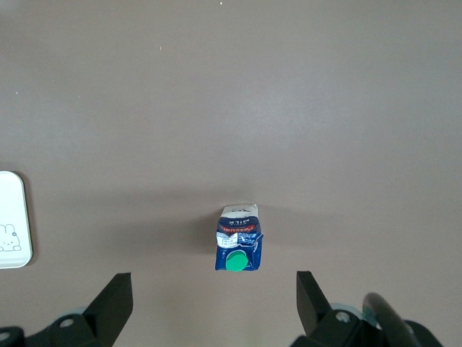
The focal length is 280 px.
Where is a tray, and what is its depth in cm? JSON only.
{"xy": [11, 217], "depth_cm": 62.0}
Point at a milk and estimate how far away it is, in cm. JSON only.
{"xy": [240, 246], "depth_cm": 42.6}
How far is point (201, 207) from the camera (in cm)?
61.9
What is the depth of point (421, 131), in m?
0.594
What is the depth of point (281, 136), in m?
0.600
